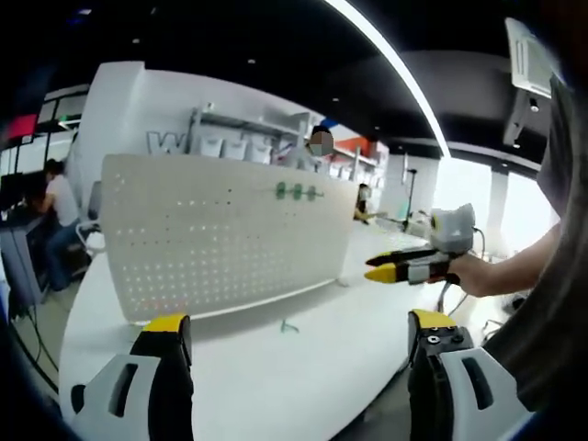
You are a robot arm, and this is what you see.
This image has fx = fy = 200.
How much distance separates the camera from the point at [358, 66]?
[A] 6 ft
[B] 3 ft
[A] 6 ft

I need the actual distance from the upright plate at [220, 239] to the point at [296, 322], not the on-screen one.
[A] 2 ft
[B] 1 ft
[B] 1 ft

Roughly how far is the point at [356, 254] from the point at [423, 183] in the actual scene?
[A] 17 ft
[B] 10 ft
[A] 17 ft

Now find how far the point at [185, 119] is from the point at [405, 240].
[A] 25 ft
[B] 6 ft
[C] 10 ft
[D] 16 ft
[C] 10 ft

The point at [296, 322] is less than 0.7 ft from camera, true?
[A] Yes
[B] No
[B] No

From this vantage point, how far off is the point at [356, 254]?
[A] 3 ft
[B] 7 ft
[A] 3 ft

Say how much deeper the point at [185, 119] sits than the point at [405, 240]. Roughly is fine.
2 ft

